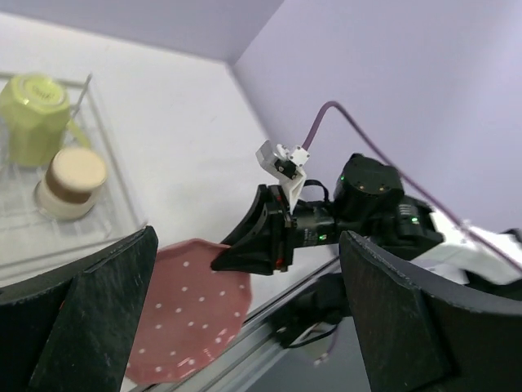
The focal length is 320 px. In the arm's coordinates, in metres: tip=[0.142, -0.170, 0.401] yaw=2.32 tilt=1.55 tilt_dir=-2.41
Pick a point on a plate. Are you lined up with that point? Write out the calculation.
Plate: at (187, 314)
Spot straight below the gripper: (51, 362)
Error right in the image ≈ 0.120 m
Error up in the image ≈ 0.059 m
Image right, in the arm's axes = (cos(yaw), sin(yaw)) = (cos(2.32), sin(2.32)) = (-0.681, 0.732)
Image up, in the arm's axes = (-sin(yaw), cos(yaw)) = (-0.732, -0.681)
Move = error right * image right + error up * image up = 0.120 * (-0.681, 0.732) + 0.059 * (-0.732, -0.681) = (-0.125, 0.048) m
Goal = tip + move = (0.142, -0.170) + (-0.125, 0.048) = (0.017, -0.122) m
Length of the move = sqrt((-0.125)^2 + 0.048^2) = 0.134 m
Lined up (within 0.02 m)? 0.134 >= 0.02, so no
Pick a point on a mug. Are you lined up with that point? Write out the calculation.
Mug: at (32, 114)
Spot straight below the gripper: (51, 362)
Error right in the image ≈ -0.139 m
Error up in the image ≈ 0.228 m
Image right, in the arm's axes = (cos(yaw), sin(yaw)) = (cos(2.32), sin(2.32)) = (-0.681, 0.732)
Image up, in the arm's axes = (-sin(yaw), cos(yaw)) = (-0.732, -0.681)
Move = error right * image right + error up * image up = -0.139 * (-0.681, 0.732) + 0.228 * (-0.732, -0.681) = (-0.072, -0.257) m
Goal = tip + move = (0.142, -0.170) + (-0.072, -0.257) = (0.070, -0.427) m
Length of the move = sqrt((-0.072)^2 + (-0.257)^2) = 0.267 m
Lined up (within 0.02 m)? 0.267 >= 0.02, so no
